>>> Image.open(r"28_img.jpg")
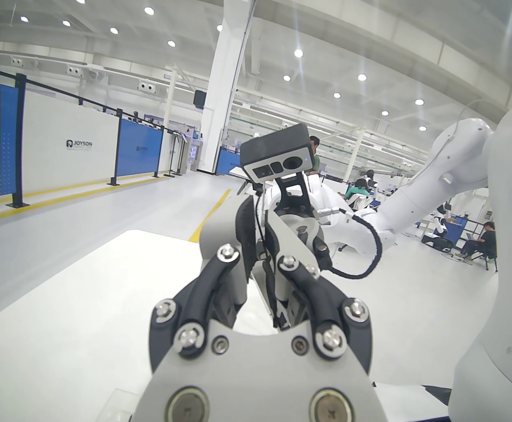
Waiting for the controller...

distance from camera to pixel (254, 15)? Around 4.76 m.
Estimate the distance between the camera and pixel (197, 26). Around 5.34 m.
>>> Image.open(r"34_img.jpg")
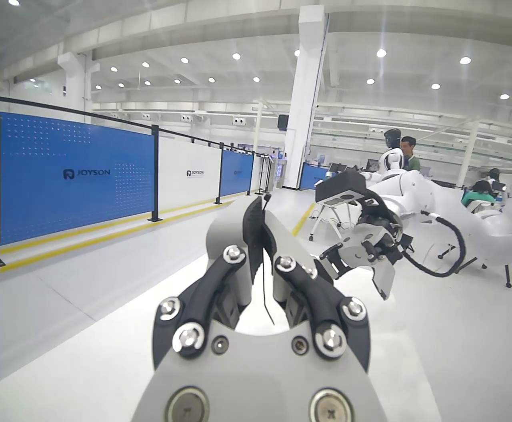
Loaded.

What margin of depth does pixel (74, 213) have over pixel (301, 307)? Around 1.50 m.
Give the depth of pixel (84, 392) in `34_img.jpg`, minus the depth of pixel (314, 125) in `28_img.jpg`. -6.57 m.
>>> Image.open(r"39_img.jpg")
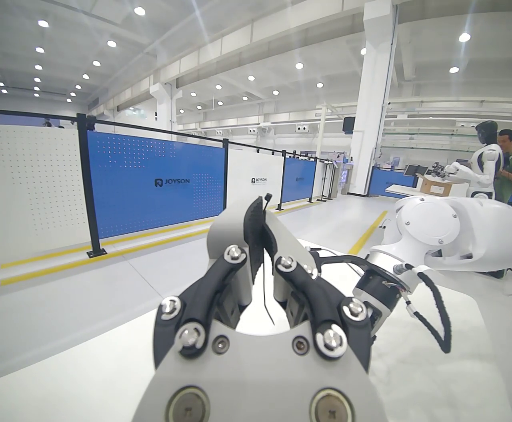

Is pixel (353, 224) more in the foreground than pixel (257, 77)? Yes.
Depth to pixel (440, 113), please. Around 4.26 m.
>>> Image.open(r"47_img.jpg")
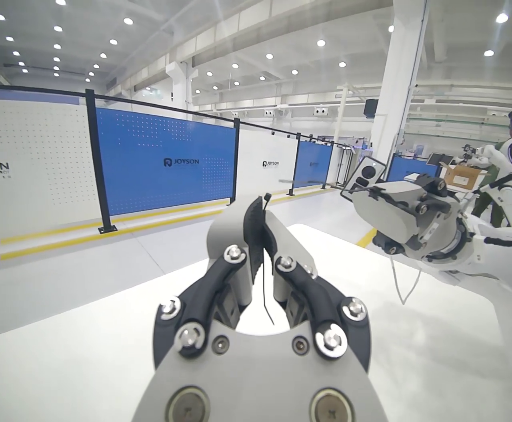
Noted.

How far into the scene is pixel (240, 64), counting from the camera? Around 5.34 m.
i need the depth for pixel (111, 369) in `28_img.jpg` Around 0.27 m.
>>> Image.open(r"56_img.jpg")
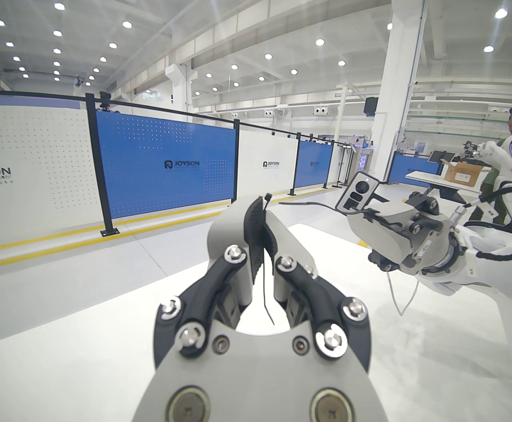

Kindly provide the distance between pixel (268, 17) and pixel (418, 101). Around 3.93 m.
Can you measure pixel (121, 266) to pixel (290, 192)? Around 2.77 m.
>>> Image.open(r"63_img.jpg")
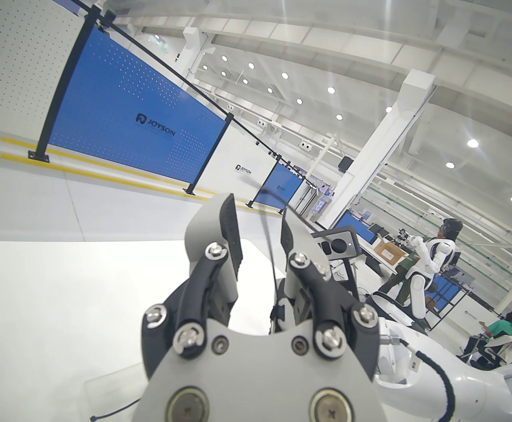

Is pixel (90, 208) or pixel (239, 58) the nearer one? Pixel (90, 208).
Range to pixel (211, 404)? Around 0.05 m.
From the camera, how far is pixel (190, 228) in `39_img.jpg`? Around 2.38 m.
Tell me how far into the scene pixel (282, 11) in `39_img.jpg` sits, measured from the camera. Around 3.83 m.
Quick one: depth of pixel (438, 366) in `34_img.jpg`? Around 0.97 m.
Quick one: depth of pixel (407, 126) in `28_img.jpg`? Around 6.43 m.
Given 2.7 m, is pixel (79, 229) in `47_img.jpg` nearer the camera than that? Yes.
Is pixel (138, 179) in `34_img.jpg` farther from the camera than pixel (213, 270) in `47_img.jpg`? Yes.
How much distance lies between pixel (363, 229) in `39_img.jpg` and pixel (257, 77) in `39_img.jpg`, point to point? Around 5.16 m.
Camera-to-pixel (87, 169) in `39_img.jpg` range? Around 1.42 m.
